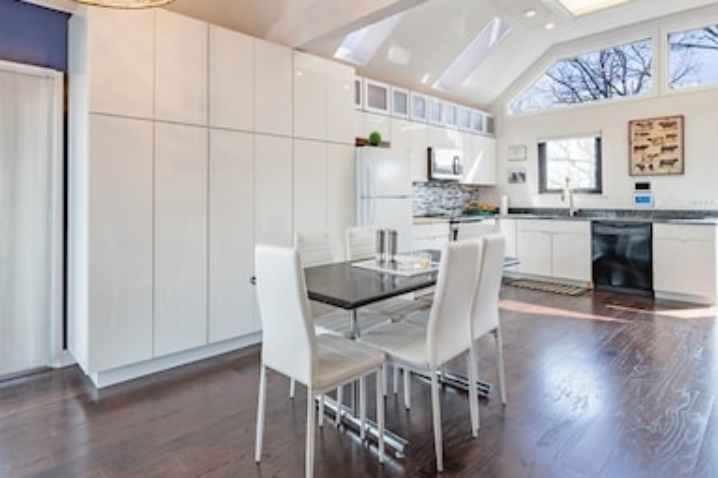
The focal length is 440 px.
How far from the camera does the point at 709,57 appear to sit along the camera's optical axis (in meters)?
5.28

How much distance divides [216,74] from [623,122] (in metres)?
5.34

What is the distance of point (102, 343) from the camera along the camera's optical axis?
9.12 ft

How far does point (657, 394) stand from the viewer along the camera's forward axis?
292 centimetres

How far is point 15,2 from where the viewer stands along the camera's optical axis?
8.83ft

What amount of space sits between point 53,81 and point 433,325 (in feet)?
10.2

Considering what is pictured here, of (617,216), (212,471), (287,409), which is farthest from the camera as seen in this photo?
(617,216)

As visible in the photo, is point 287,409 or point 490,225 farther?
point 490,225

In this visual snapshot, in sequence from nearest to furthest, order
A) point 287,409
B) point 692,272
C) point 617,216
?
point 287,409, point 692,272, point 617,216

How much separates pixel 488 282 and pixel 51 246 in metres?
3.02

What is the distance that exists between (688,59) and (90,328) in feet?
22.6

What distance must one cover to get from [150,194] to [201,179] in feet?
1.29

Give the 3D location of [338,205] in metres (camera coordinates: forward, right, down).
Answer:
(4.27, -0.23, -0.37)

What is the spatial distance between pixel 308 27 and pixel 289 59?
0.32m

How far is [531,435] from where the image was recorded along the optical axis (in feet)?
7.97

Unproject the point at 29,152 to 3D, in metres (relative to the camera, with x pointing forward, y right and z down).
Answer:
(2.88, -2.37, -0.63)

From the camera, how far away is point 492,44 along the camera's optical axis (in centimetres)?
571

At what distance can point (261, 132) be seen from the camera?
11.6ft

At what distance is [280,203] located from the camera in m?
3.74

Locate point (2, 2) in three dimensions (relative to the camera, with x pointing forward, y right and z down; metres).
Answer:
(2.64, -2.46, -1.64)

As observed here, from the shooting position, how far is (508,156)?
698 cm

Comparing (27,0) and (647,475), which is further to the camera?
(27,0)

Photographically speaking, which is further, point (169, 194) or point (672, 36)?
point (672, 36)
